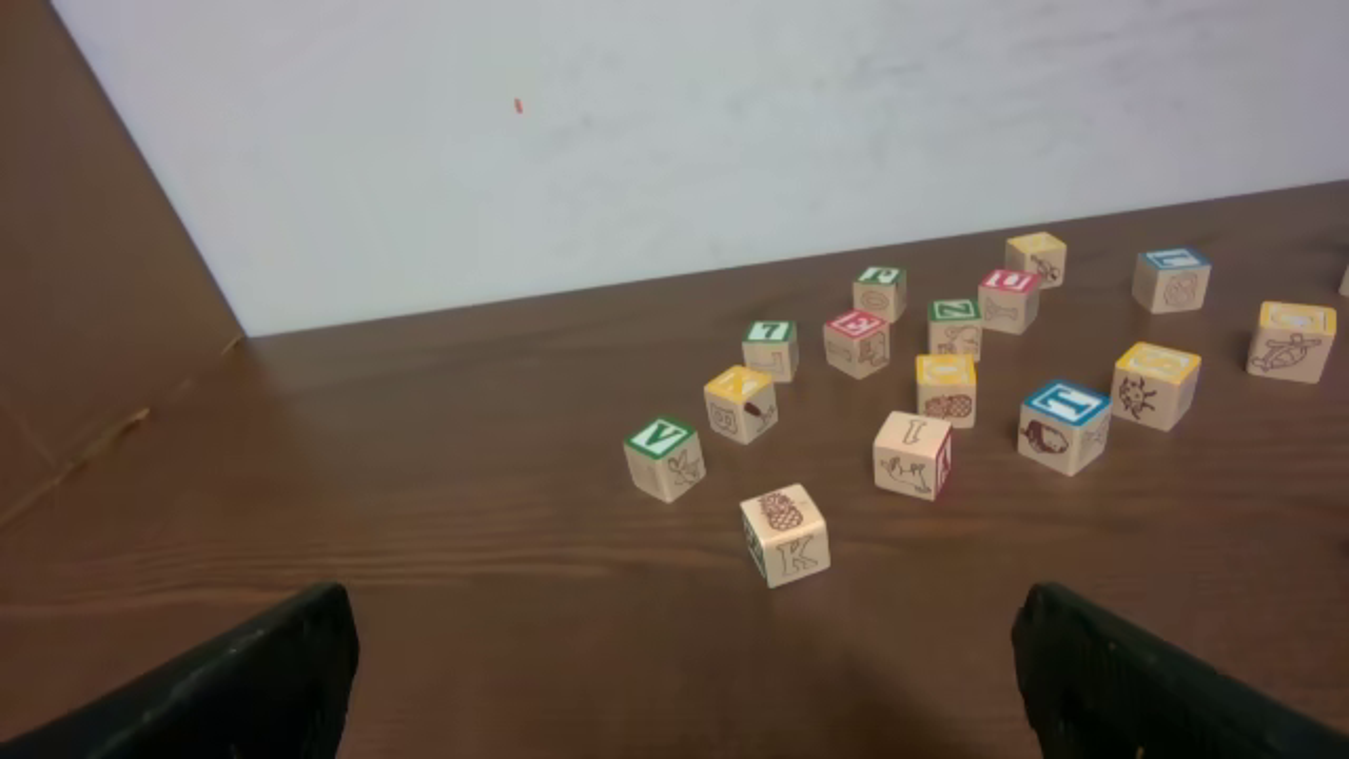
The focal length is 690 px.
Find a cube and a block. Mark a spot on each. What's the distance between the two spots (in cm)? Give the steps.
Cube: at (911, 450), depth ≈ 32.3 cm
Block: at (785, 519), depth ≈ 29.9 cm
Gap across the image ≈ 6.9 cm
Depth gap = 32.3 − 29.9 = 2.4 cm
Straight-line distance = √(gap across the image² + depth gap²) = √(6.9² + 2.4²) = 7.3 cm
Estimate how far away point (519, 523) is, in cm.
37.8
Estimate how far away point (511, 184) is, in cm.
60.2
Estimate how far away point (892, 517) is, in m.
0.330
